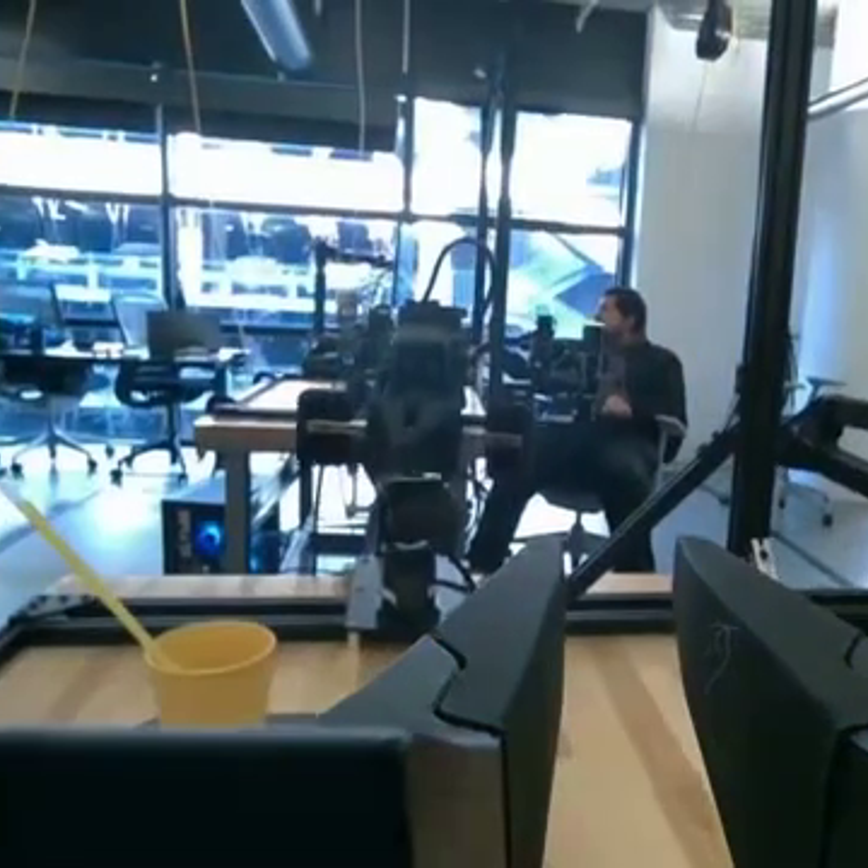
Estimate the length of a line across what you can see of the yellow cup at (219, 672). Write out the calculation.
Physical size ~ 7.4 cm
Edges: (150, 670), (270, 675)
Size in pixels = sqrt((270 - 150)**2 + (675 - 670)**2) = 120 px
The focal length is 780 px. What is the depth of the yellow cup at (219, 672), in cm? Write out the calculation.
Distance = focal length * physical size / size in pixels = 780 * 7.4 / 120 = 48.1 cm
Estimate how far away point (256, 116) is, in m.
4.189
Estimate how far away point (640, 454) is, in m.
2.997
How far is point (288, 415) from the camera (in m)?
1.993
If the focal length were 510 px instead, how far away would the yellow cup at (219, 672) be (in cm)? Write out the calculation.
Distance = focal length * physical size / size in pixels = 510 * 7.4 / 120 = 31.4 cm
